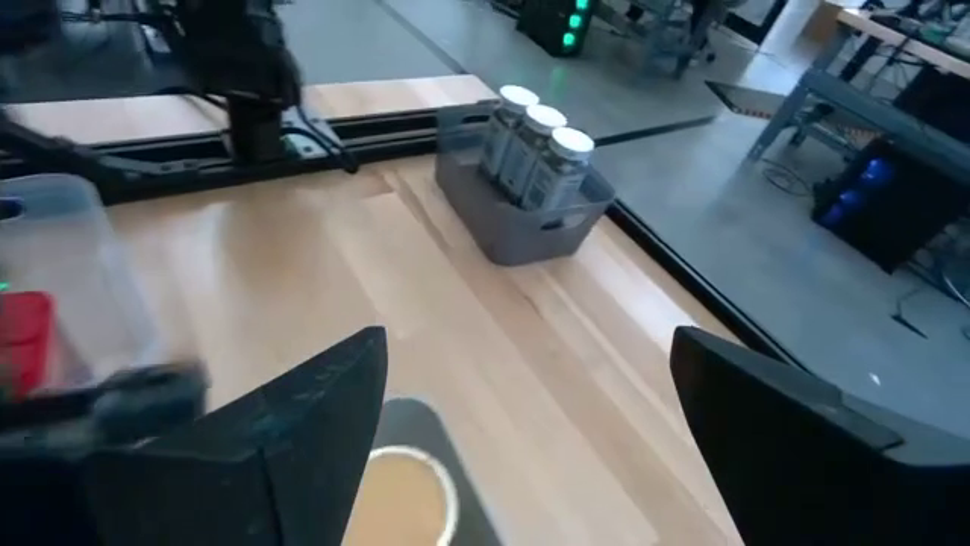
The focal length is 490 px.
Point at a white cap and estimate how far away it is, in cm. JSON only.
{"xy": [570, 144], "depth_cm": 51.3}
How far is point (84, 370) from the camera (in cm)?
33.4
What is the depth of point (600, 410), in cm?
43.0
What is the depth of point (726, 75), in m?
4.021
